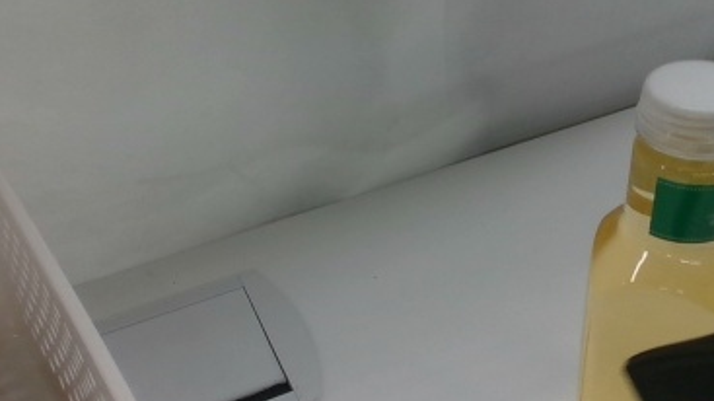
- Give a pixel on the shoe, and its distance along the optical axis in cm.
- There isn't a shoe in this view.
